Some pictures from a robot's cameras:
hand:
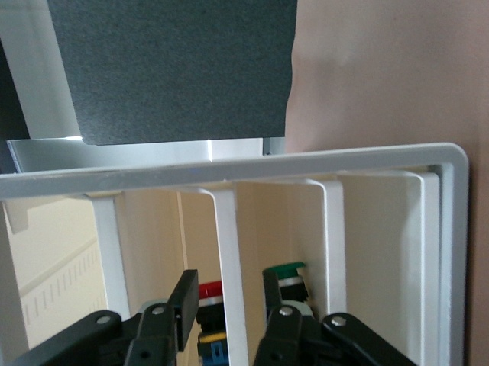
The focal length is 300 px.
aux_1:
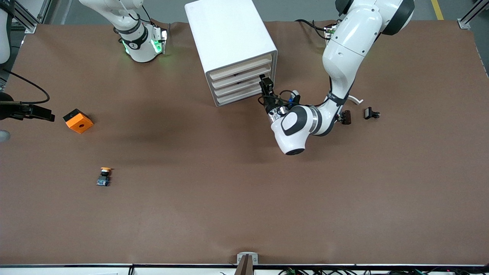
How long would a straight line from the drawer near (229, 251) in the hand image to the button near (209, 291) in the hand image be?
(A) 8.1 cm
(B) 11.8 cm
(A) 8.1 cm
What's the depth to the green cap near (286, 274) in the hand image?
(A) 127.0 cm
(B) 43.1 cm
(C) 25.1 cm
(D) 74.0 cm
(C) 25.1 cm
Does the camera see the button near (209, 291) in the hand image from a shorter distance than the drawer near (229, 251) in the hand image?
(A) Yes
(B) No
(B) No
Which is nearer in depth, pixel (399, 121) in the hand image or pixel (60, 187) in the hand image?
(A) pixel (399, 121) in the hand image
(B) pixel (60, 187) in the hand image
(B) pixel (60, 187) in the hand image
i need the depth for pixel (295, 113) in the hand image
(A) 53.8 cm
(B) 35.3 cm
(A) 53.8 cm
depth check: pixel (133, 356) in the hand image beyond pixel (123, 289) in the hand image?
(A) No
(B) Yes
(A) No
